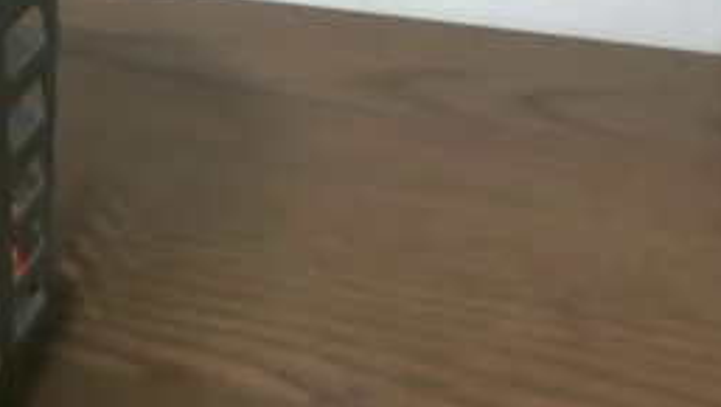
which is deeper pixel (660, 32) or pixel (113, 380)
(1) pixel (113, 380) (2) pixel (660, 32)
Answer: (2)
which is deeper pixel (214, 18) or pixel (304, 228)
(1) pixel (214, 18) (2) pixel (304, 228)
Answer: (1)
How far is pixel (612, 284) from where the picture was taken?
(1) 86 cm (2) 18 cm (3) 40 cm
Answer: (3)
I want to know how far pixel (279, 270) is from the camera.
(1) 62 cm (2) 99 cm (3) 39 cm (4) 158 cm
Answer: (3)
